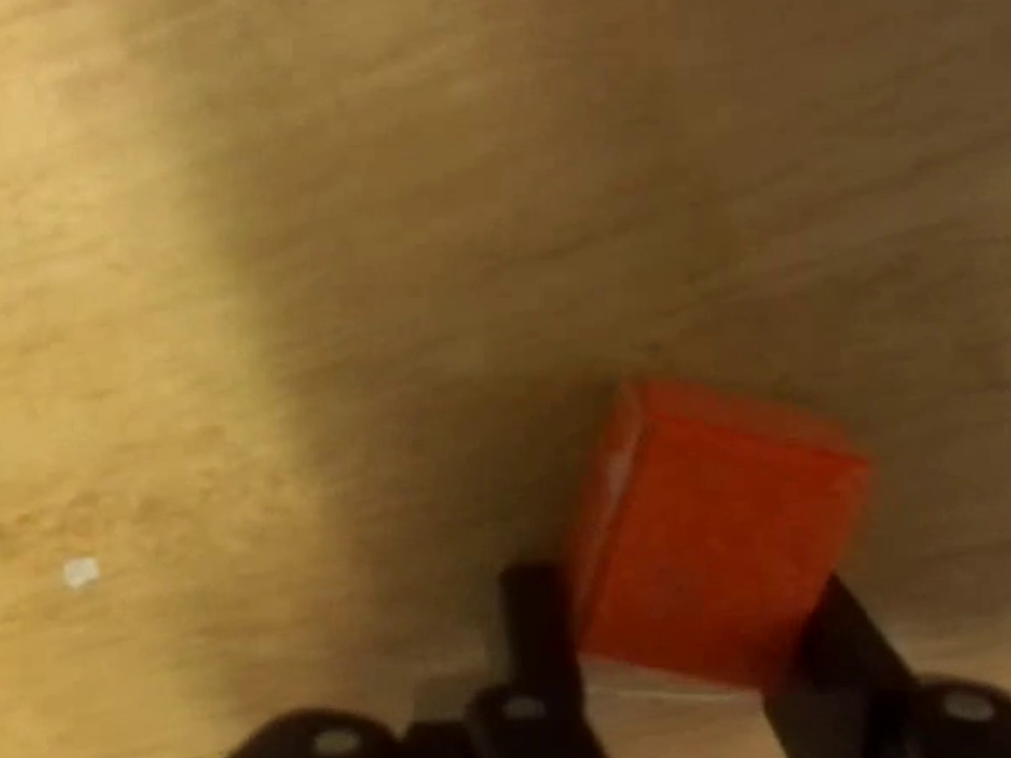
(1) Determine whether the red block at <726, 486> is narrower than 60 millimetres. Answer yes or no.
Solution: Yes.
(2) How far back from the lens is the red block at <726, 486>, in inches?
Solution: That's 5.6 inches.
